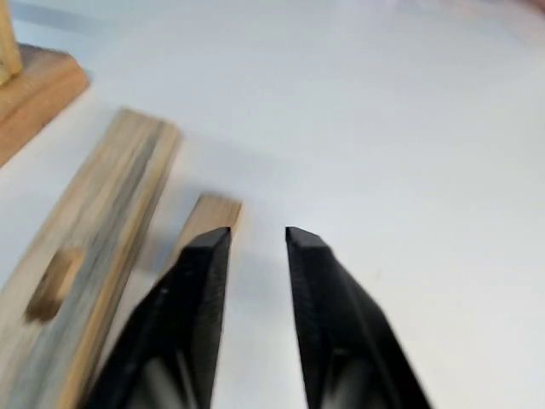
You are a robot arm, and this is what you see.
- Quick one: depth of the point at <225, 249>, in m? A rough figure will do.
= 0.10
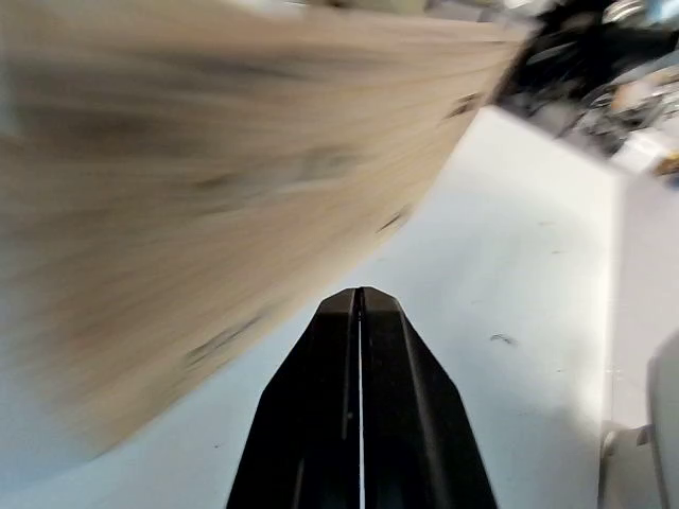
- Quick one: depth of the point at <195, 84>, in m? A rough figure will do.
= 0.05
